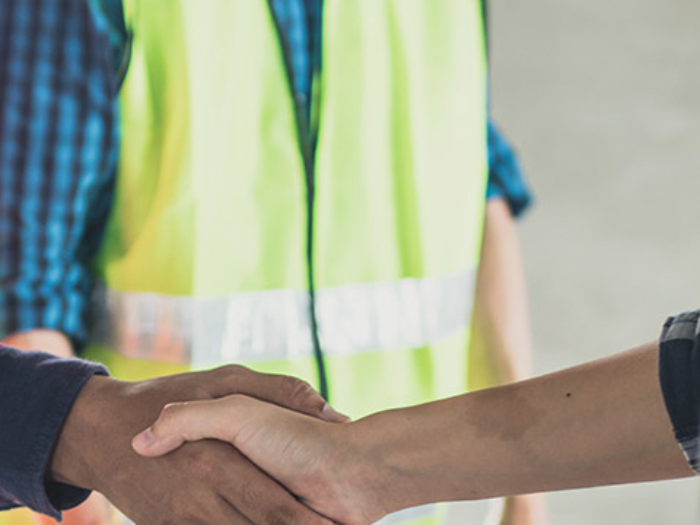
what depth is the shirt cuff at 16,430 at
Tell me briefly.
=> 1.24 metres, roughly.
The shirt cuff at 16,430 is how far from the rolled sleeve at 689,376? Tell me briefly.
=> Best guess: 0.40 metres.
